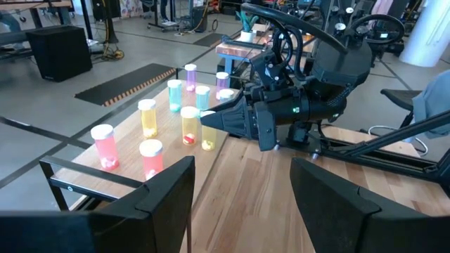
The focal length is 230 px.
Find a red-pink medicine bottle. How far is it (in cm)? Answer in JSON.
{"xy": [102, 132], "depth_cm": 29.7}
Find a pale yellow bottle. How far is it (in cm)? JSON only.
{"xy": [148, 104], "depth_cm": 37.2}
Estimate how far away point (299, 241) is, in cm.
41.1
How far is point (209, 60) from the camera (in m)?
4.038
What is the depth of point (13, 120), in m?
2.112
